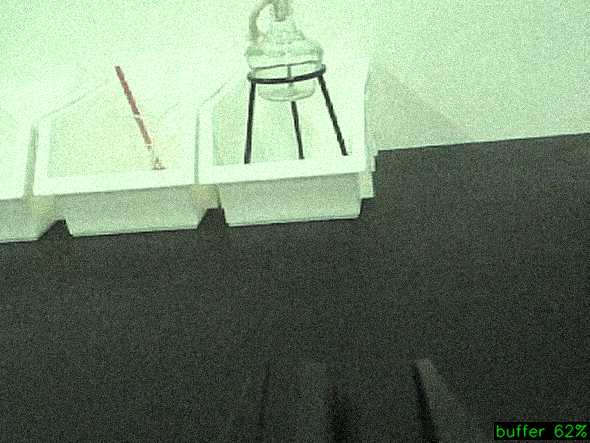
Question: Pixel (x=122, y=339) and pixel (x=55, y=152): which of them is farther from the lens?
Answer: Pixel (x=55, y=152) is more distant.

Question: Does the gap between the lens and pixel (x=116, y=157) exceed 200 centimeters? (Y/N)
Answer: N

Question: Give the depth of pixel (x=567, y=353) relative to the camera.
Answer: It's about 44.4 centimeters away.

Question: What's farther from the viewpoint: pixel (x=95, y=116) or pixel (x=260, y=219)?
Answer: pixel (x=95, y=116)

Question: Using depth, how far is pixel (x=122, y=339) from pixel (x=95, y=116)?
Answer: Best guess: 34.5 centimeters.

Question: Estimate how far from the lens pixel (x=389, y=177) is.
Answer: About 77.7 centimeters.

